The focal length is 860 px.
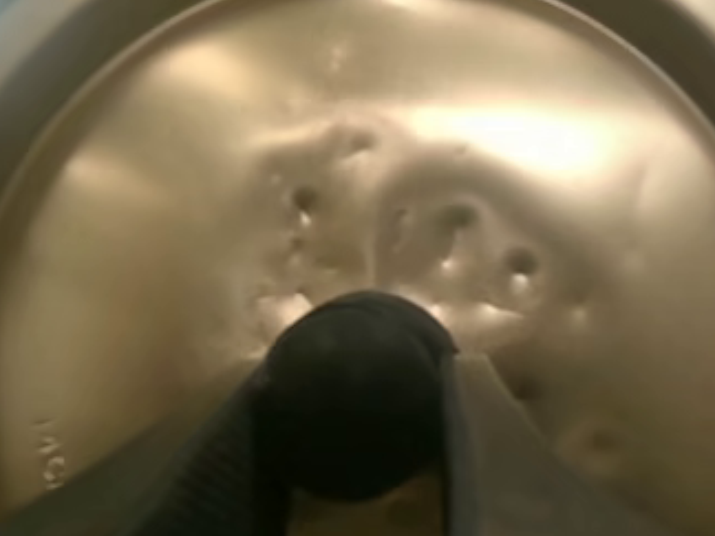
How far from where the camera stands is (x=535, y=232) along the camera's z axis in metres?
0.139

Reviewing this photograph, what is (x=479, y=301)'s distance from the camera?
0.140 metres

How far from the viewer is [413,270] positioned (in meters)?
0.142

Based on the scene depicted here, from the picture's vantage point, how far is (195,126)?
5.76 inches

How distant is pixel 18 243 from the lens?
0.151 metres

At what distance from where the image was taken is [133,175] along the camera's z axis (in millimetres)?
148
